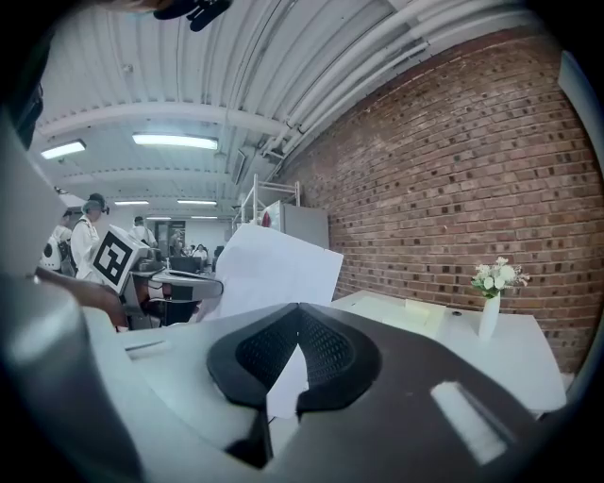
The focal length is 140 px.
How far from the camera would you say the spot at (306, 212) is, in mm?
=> 1294
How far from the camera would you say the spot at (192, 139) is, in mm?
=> 1324
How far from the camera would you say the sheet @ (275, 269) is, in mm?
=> 229
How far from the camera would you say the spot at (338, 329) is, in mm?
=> 72
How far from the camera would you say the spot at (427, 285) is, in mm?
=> 718
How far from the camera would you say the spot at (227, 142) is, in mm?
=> 2089
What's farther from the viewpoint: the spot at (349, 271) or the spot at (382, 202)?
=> spot at (349, 271)
